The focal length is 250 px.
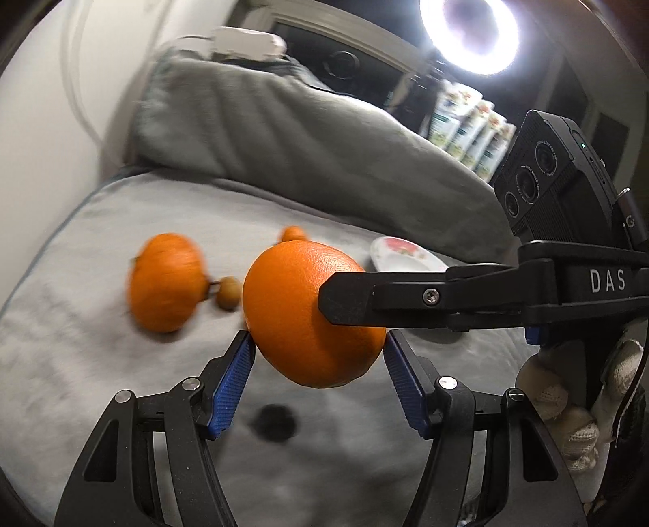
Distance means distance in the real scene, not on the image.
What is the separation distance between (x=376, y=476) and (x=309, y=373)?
122mm

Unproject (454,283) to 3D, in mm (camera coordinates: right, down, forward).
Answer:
(37, 4, 62)

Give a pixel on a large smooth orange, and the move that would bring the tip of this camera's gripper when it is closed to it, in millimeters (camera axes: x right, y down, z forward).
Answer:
[292, 292], offset (-10, -26, -35)

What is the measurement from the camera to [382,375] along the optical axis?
20.8cm

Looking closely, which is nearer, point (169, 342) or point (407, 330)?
point (169, 342)

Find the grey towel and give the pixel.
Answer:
(81, 365)

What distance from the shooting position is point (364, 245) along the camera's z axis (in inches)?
15.25

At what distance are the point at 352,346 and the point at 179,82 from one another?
403 millimetres

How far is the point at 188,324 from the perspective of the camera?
0.572ft

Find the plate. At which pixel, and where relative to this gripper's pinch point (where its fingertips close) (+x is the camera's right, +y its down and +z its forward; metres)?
(406, 255), offset (0.140, -0.057, 0.253)

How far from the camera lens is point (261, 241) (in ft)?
0.969

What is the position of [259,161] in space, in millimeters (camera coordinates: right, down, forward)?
(-90, -162, 344)

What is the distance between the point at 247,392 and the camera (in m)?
0.154

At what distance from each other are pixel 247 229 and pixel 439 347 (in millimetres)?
279

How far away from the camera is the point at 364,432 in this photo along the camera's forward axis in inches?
6.20

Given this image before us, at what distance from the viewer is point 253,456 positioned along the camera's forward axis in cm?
11.9

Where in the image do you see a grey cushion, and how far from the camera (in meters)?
[284,133], 0.316 meters

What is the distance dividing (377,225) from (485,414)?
41.4cm

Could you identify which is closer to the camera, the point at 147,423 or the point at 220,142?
the point at 147,423

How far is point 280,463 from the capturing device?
0.398 feet

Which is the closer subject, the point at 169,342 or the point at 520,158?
the point at 520,158
